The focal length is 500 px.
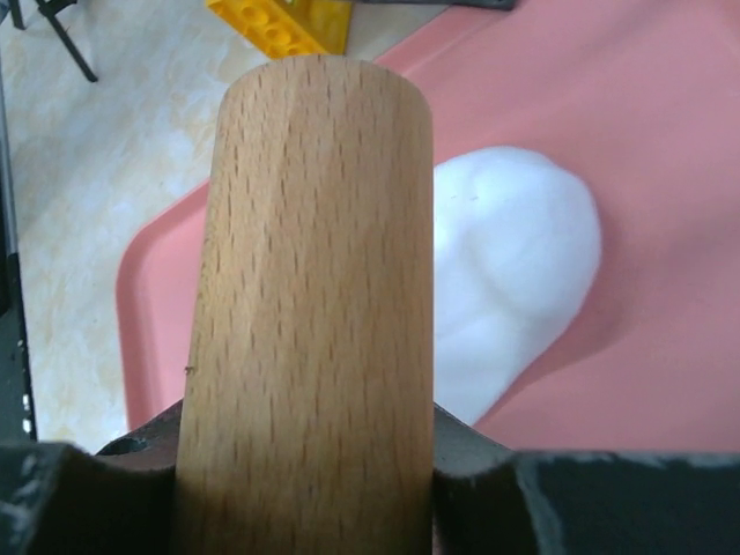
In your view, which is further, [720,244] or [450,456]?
[720,244]

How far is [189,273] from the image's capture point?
27.2cm

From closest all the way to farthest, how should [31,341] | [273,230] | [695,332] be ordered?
[273,230] < [695,332] < [31,341]

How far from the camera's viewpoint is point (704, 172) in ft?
0.549

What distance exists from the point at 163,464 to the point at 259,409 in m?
0.018

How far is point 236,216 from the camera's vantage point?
68 mm

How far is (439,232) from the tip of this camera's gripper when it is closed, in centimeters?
6.3

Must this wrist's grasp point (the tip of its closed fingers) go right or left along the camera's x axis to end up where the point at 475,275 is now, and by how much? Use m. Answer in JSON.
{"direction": "right", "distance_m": 0.052}

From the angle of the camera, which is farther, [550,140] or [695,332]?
[550,140]

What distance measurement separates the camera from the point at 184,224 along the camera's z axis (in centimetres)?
28.1

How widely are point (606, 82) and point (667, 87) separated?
0.019 meters

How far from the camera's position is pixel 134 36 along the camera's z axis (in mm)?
360

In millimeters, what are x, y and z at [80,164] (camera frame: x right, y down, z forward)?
(-219, -85, 359)

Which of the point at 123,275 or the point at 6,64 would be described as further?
the point at 6,64

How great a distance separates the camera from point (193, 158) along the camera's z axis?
0.295 metres

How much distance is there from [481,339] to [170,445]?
0.122 metres

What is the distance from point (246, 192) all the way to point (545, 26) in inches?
7.22

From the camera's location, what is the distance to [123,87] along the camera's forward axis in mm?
352

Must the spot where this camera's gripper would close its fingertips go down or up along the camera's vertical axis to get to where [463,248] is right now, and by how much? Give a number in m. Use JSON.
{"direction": "up", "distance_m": 0.032}

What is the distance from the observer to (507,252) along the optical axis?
0.528 feet

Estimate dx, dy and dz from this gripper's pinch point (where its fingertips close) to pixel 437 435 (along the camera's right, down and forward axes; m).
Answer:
(0.028, 0.004, -0.066)

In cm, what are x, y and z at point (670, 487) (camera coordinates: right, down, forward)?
(1.9, 1.4, 3.4)

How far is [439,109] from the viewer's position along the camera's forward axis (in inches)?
8.65

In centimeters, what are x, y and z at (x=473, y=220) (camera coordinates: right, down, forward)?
(3.4, -1.9, 17.1)

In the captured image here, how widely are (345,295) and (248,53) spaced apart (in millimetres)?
274

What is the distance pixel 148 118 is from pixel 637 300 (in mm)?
308

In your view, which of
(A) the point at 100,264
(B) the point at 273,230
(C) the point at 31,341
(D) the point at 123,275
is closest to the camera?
(B) the point at 273,230
